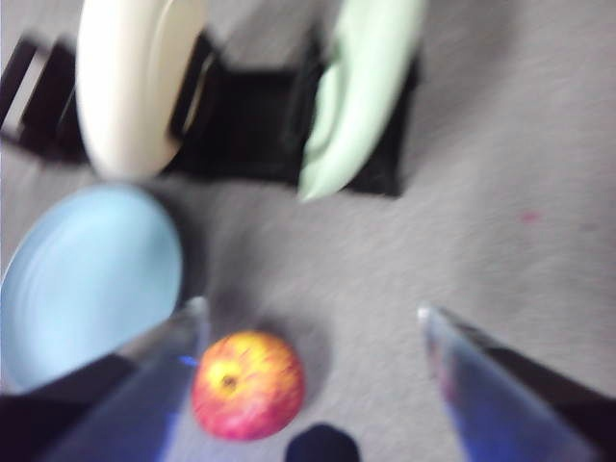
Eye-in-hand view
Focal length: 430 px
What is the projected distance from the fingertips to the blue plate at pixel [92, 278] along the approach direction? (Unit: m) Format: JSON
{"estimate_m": 0.247}
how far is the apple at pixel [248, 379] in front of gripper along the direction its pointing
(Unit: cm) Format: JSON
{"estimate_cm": 10.3}
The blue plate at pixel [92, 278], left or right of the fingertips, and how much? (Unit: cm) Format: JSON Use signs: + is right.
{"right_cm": -20.7}
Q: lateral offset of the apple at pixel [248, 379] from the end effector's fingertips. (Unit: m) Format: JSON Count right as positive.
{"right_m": -0.041}
